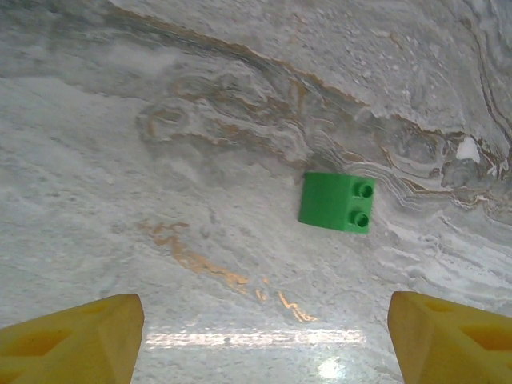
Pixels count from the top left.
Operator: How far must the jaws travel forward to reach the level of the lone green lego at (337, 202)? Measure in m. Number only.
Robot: 0.088
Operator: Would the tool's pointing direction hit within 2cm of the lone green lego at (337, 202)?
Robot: no
